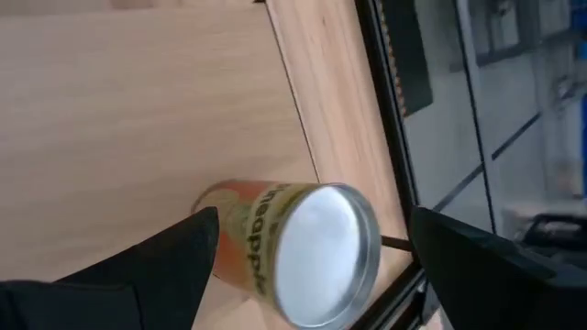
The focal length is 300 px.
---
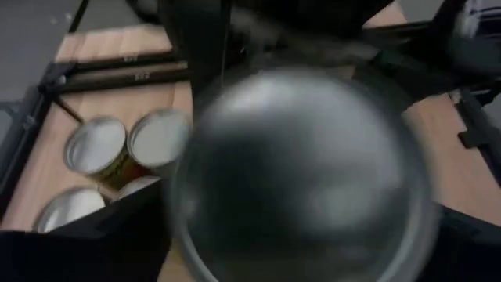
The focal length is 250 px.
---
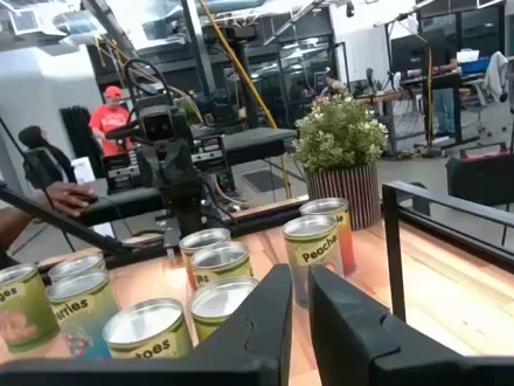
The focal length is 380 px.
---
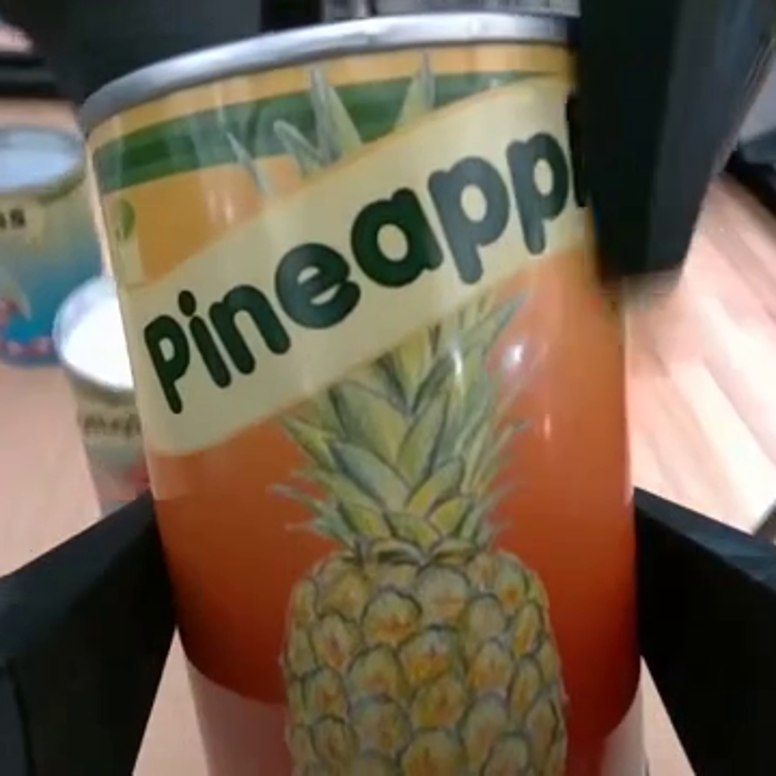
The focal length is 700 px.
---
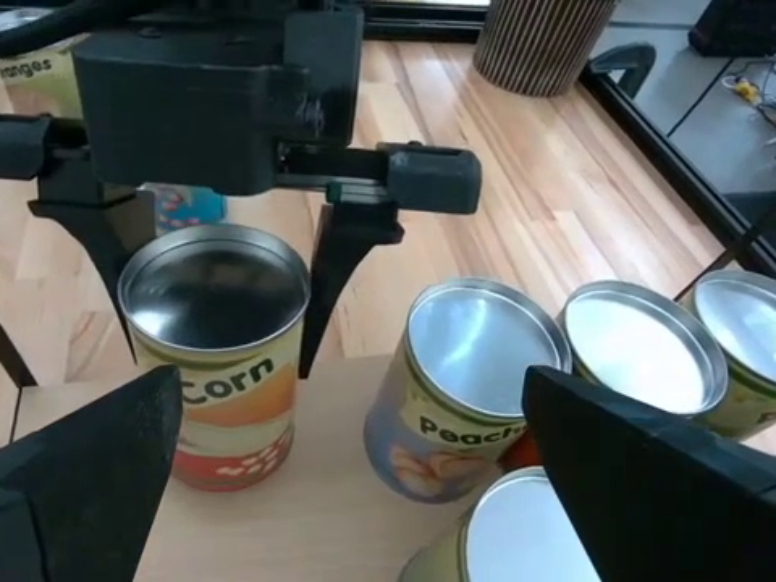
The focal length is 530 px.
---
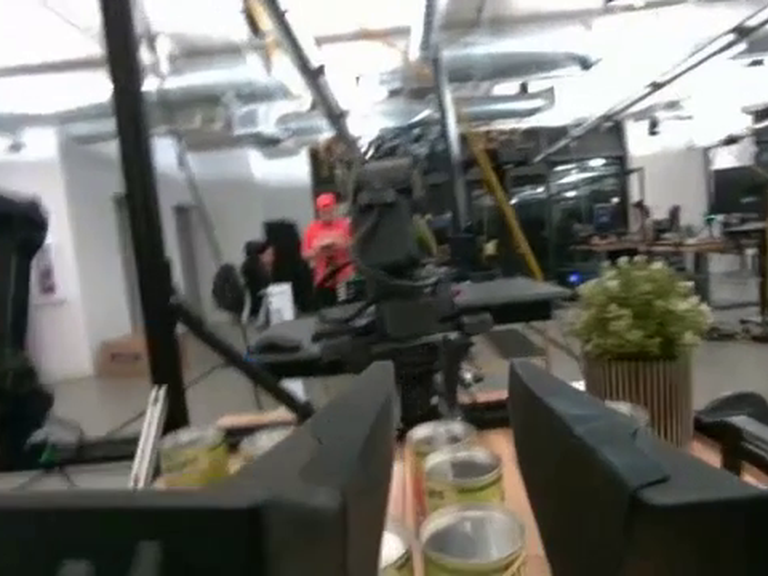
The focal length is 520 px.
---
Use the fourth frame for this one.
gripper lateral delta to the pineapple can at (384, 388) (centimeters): left by 0.6
